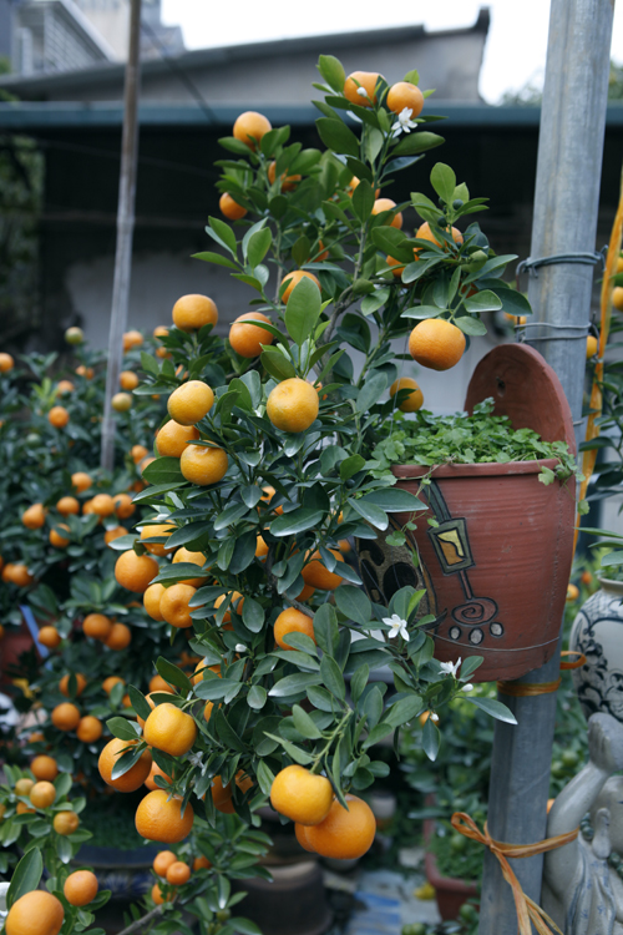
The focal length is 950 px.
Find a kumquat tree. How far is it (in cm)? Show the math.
Location: (299, 474)
Edges: (243, 817), (361, 75)
Apparent size = sqrt((361 - 243)^2 + (817 - 75)^2) = 751 px
Real size: about 59.9 cm
Distance = focal length * real size / apparent size = 950 * 59.9 / 751 = 75.8 cm
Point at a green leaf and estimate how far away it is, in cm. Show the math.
Location: (303, 311)
Edges: (297, 343), (308, 278)
Apparent size = sqrt((308 - 297)^2 + (343 - 278)^2) = 66 px
Real size: about 4.9 cm
Distance = focal length * real size / apparent size = 950 * 4.9 / 66 = 70.5 cm
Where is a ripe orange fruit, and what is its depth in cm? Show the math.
Location: (344, 830)
Edges: (315, 850), (371, 812)
Apparent size = sqrt((371 - 315)^2 + (850 - 812)^2) = 68 px
Real size: about 4.8 cm
Distance = focal length * real size / apparent size = 950 * 4.8 / 68 = 67.1 cm
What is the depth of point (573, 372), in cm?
89.5
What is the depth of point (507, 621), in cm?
78.5
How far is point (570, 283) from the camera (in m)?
0.886
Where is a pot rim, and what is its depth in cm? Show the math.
Location: (472, 469)
Edges: (391, 471), (558, 463)
Apparent size = sqrt((558 - 391)^2 + (471 - 463)^2) = 167 px
Real size: about 13.5 cm
Distance = focal length * real size / apparent size = 950 * 13.5 / 167 = 76.8 cm
